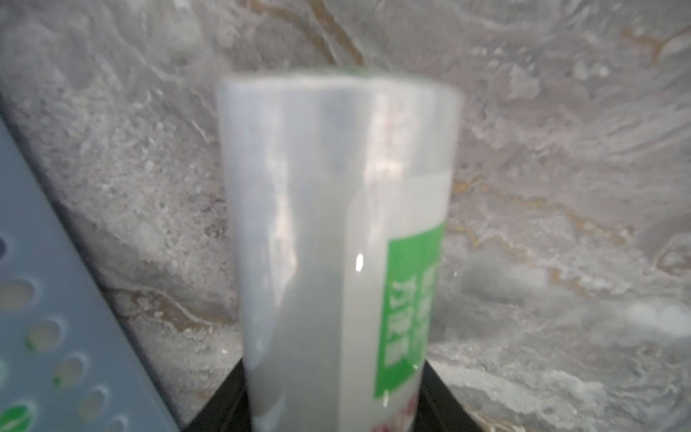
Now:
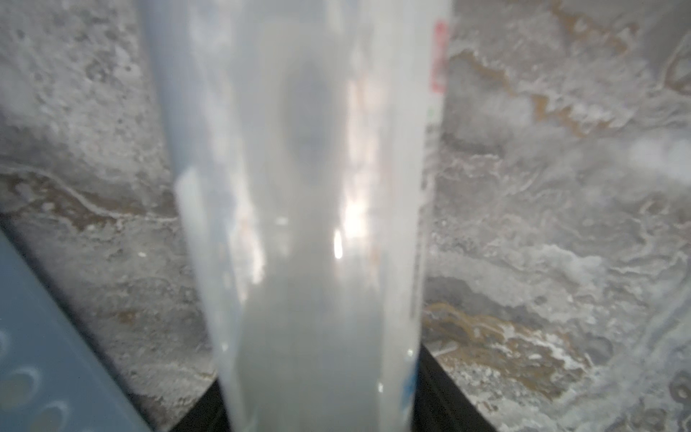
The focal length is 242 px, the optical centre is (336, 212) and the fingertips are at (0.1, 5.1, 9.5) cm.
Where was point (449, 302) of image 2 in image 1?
[471, 405]
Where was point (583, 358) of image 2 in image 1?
out of view
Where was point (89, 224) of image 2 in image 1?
[187, 328]
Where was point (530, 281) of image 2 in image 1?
[541, 396]
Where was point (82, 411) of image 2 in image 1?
out of view
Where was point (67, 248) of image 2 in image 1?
[167, 342]
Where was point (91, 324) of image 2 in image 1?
[174, 397]
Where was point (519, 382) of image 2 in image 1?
out of view
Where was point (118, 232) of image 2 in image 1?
[209, 335]
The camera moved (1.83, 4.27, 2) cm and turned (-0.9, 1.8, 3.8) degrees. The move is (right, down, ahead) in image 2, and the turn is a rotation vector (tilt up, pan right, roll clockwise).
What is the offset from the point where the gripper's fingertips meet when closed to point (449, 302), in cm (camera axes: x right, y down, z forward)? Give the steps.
Match in image 1: (471, 405)
Lens distortion: small, but non-square pixels can throw off triangulation
Estimated depth ≈ 8.8 cm
Right of the camera ≈ 4.1 cm
Down from the camera ≈ 3.0 cm
From the fingertips = (right, down, depth) − fingertips = (4.1, 3.0, 8.8) − (0.1, 5.1, 9.5) = (4.0, -2.1, -0.7) cm
If I closed now, would that point be between the fingertips? no
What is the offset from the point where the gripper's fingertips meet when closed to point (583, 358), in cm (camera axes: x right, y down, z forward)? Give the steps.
Match in image 1: out of view, so can't triangulate
Estimated depth ≈ 9.8 cm
Right of the camera ≈ 10.0 cm
Down from the camera ≈ 5.5 cm
From the fingertips = (right, down, depth) − fingertips = (10.0, 5.5, 9.8) − (0.1, 5.1, 9.5) = (9.9, 0.4, 0.3) cm
If I closed now, would that point be between the fingertips? no
